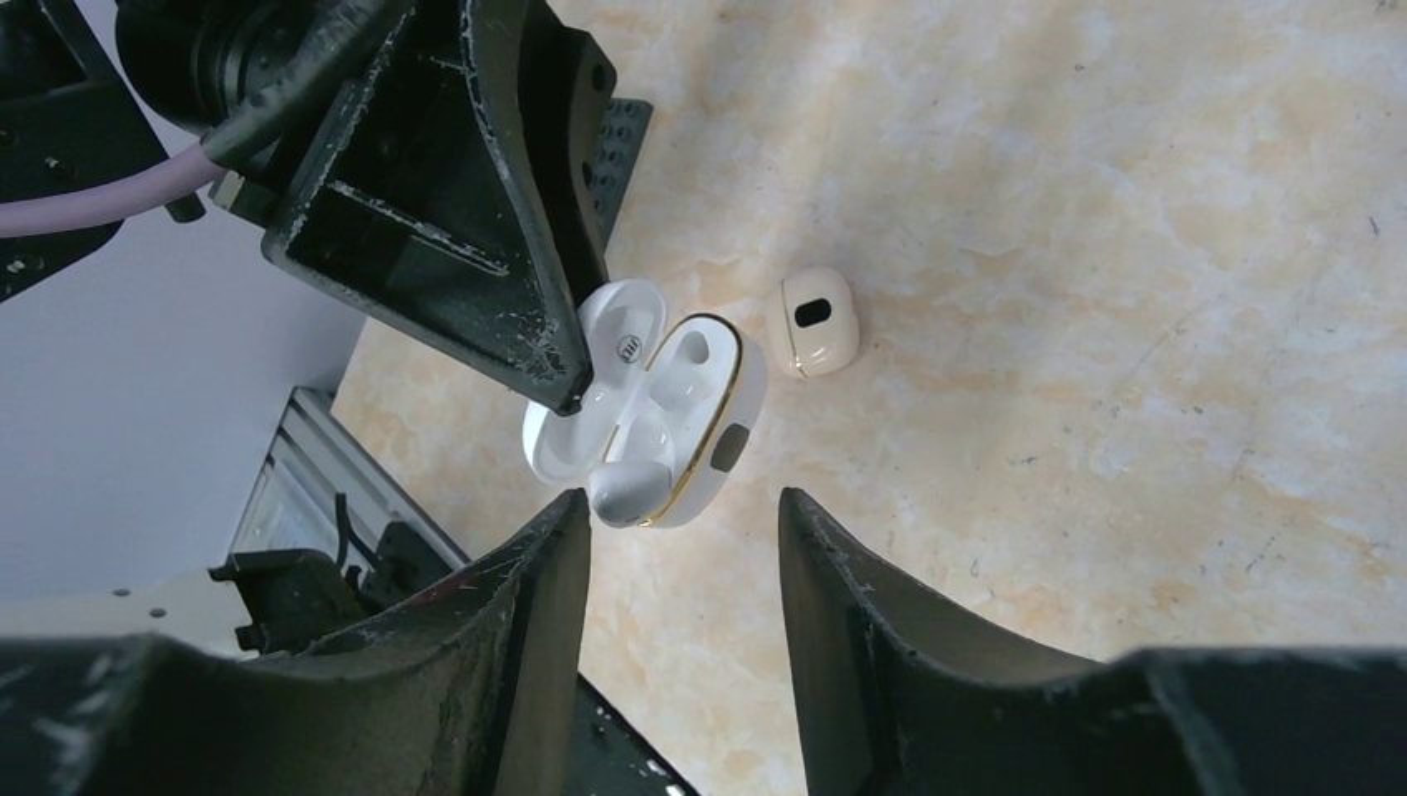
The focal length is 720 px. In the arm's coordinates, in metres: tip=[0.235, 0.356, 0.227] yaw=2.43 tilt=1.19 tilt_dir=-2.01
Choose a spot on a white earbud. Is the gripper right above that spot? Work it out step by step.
White earbud: at (619, 490)
Where the gripper would land: (955, 542)
Gap right in the image ≈ -0.018 m
Gap up in the image ≈ 0.003 m
Image right, in the arm's axes = (cos(yaw), sin(yaw)) = (cos(2.43), sin(2.43)) = (-0.757, 0.653)
Image up, in the arm's axes = (-sin(yaw), cos(yaw)) = (-0.653, -0.757)
Move = gap right · image right + gap up · image up = -0.018 · (-0.757, 0.653) + 0.003 · (-0.653, -0.757) = (0.012, -0.014) m
Goal = tip + move = (0.235, 0.356) + (0.012, -0.014) = (0.247, 0.342) m
Length of the move = √(0.012² + (-0.014)²) = 0.018 m
Lined up (within 0.02 m)? 0.018 < 0.02, so yes
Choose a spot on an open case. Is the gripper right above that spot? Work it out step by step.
Open case: at (664, 407)
Where the gripper would land: (955, 542)
Gap right in the image ≈ -0.014 m
Gap up in the image ≈ 0.024 m
Image right, in the arm's axes = (cos(yaw), sin(yaw)) = (cos(2.43), sin(2.43)) = (-0.757, 0.653)
Image up, in the arm's axes = (-sin(yaw), cos(yaw)) = (-0.653, -0.757)
Move = gap right · image right + gap up · image up = -0.014 · (-0.757, 0.653) + 0.024 · (-0.653, -0.757) = (-0.005, -0.027) m
Goal = tip + move = (0.235, 0.356) + (-0.005, -0.027) = (0.230, 0.329) m
Length of the move = √((-0.005)² + (-0.027)²) = 0.027 m
Lined up (within 0.02 m)? 0.027 ≥ 0.02, so no
